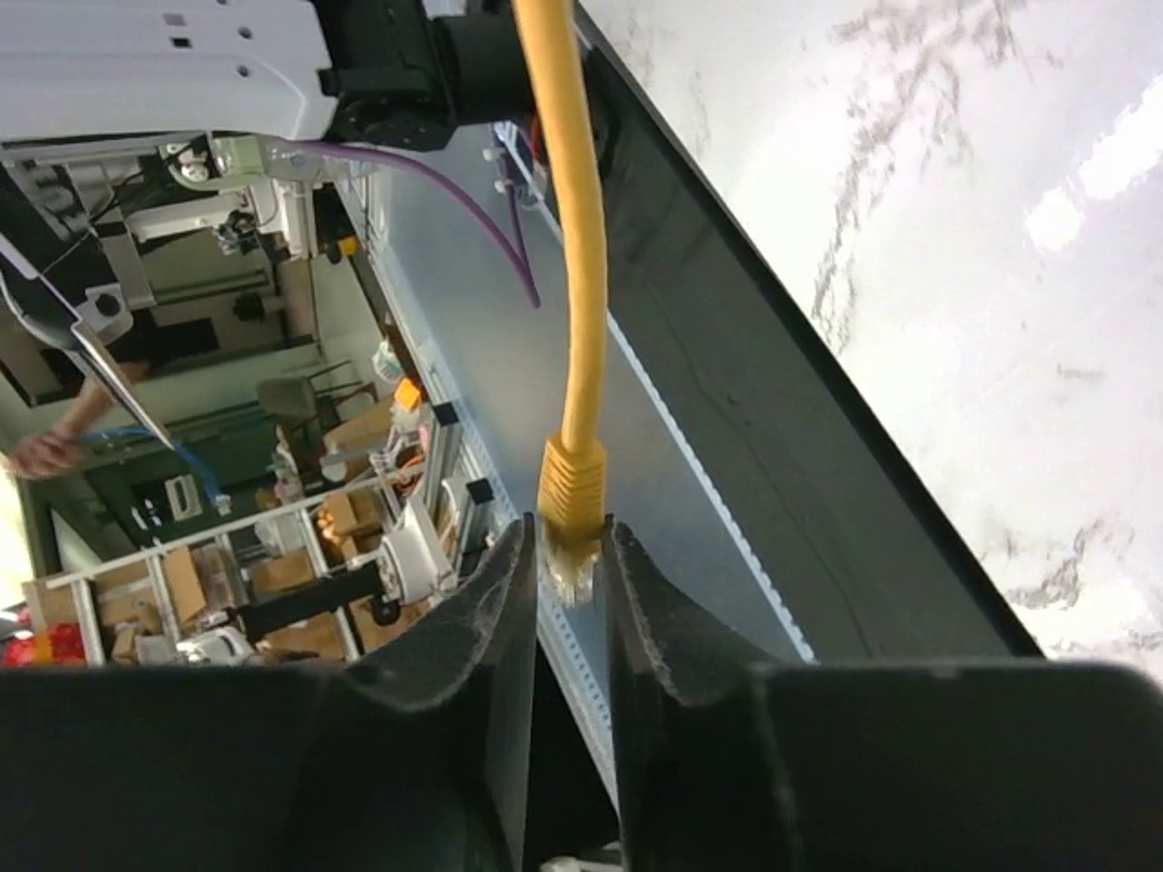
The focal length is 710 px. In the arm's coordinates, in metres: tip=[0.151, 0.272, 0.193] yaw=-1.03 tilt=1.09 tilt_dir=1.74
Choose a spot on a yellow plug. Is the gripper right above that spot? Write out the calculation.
Yellow plug: at (571, 500)
Spot straight below the gripper: (1066, 356)
Gap right in the picture ~ 0.008 m (measured in the arm's xy plane; from this camera angle, the point appears left of the landing spot)
Gap up in the picture ~ 0.015 m (measured in the arm's xy plane; from this camera angle, the point appears below the landing spot)
Picture right, in the arm's axes = (cos(yaw), sin(yaw)) = (cos(-1.03), sin(-1.03)) = (0.515, -0.857)
Picture up, in the arm's axes = (-sin(yaw), cos(yaw)) = (0.857, 0.515)
Move = gap right * picture right + gap up * picture up = 0.008 * (0.515, -0.857) + 0.015 * (0.857, 0.515) = (0.017, 0.001) m
Target = tip + move = (0.151, 0.272) + (0.017, 0.001) = (0.168, 0.273) m
Distance to move = sqrt(0.017**2 + 0.001**2) = 0.017 m
Lined up (within 0.02 m)? 0.017 < 0.02, so yes
